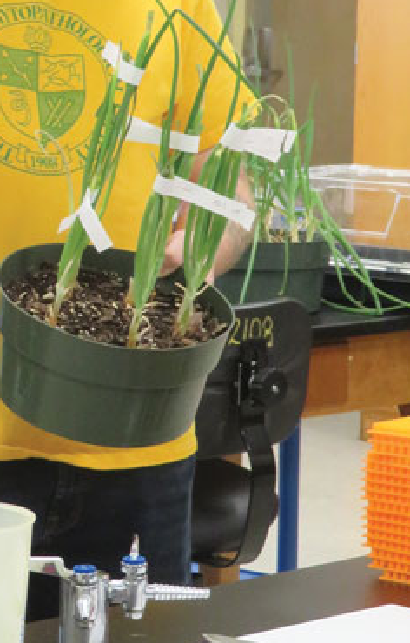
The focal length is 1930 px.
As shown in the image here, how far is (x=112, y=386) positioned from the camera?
4.98ft

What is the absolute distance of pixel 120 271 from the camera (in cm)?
170

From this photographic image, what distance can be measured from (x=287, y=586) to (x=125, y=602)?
25cm

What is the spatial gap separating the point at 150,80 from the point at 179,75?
0.21ft

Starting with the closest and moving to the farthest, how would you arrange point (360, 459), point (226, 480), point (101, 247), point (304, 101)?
point (101, 247) < point (226, 480) < point (360, 459) < point (304, 101)

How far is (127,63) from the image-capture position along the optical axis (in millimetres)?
1552

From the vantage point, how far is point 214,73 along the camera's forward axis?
2058 mm

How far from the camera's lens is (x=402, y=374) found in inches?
123

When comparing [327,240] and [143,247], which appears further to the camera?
[327,240]

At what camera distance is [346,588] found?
166cm

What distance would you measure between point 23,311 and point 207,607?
11.3 inches

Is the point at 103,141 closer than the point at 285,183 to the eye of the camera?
Yes

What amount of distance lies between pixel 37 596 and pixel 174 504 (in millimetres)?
182

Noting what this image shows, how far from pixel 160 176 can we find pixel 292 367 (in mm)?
1218

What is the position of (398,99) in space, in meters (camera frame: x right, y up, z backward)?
(0.56, 0.64, -5.57)

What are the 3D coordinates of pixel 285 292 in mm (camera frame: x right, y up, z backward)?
(128, 46, -3058)

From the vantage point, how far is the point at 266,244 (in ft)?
9.85

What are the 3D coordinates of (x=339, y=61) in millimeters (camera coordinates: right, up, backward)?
(490, 947, -7025)

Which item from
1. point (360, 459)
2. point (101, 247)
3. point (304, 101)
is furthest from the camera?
point (304, 101)

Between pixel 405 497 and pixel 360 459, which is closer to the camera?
pixel 405 497

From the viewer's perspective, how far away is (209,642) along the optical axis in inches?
58.4

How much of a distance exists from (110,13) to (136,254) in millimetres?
441

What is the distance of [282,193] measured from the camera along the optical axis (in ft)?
10.00
